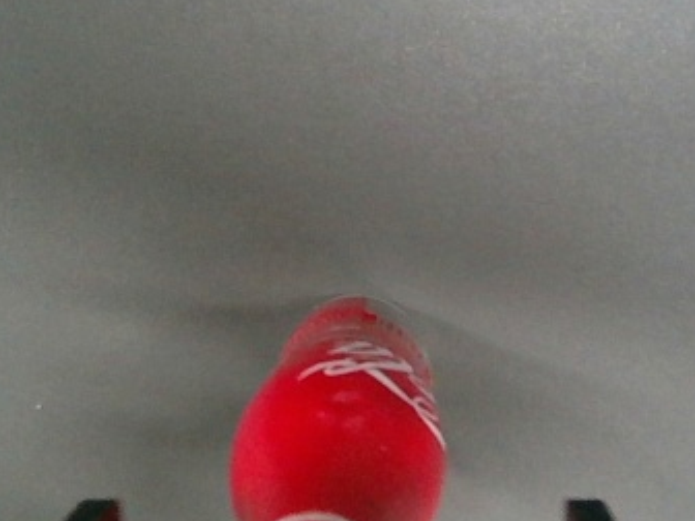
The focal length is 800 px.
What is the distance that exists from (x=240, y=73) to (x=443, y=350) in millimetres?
125

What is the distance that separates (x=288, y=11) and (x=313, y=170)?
0.057 meters

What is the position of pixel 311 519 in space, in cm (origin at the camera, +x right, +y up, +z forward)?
(-0.6, -4.1, 12.8)

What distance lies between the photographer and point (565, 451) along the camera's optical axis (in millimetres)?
297

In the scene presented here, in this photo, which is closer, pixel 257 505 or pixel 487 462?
pixel 257 505

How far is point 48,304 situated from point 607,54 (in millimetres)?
224

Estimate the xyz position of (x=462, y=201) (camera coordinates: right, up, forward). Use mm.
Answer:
(42, 22, 289)

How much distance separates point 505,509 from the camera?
301mm

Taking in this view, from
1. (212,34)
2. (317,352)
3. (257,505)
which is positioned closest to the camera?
(257,505)

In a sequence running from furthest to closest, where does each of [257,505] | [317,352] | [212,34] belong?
[212,34] > [317,352] > [257,505]

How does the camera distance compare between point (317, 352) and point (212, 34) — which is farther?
point (212, 34)

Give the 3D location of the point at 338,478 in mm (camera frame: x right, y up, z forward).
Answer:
(-2, -41, 153)

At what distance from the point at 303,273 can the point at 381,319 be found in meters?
0.033

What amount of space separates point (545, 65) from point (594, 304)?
9.0 centimetres

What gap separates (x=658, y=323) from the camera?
0.955 ft

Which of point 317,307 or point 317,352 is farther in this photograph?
point 317,307

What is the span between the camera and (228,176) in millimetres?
291

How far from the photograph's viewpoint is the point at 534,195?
0.945 feet

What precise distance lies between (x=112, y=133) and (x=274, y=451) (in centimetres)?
16.7

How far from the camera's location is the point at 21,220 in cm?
29.6

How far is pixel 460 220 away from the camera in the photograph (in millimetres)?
290

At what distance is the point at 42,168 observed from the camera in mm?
294

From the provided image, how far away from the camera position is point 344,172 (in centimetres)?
29.0
